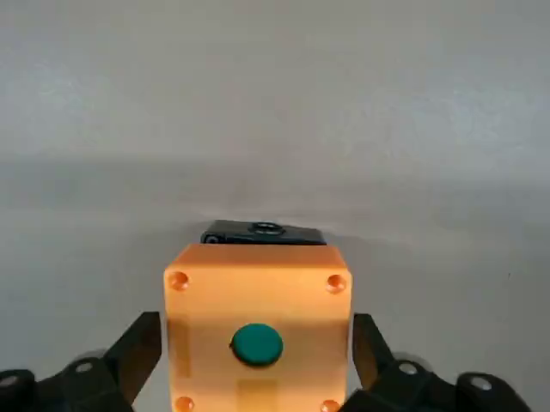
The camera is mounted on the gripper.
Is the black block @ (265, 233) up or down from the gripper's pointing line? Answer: up
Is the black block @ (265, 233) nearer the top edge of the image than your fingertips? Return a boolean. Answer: true
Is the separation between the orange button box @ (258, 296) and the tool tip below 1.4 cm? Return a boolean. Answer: false
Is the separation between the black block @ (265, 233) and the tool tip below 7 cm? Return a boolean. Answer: true
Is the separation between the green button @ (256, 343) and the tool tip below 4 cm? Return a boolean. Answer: true
